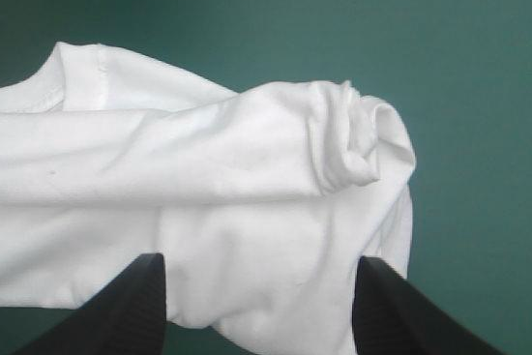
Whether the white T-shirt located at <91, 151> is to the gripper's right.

No

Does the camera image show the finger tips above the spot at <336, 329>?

Yes

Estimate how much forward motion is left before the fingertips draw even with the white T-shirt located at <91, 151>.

6.0 in

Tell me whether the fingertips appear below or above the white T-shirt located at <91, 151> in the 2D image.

Below

